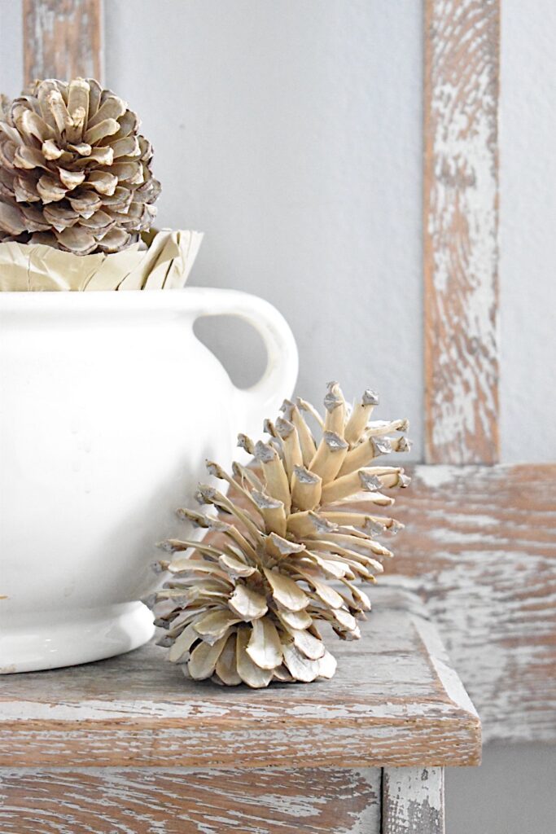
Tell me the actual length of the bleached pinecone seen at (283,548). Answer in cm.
12.0 centimeters.
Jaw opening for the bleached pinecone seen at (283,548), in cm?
7.2 centimeters.
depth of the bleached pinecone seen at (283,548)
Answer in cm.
49.5 centimeters.
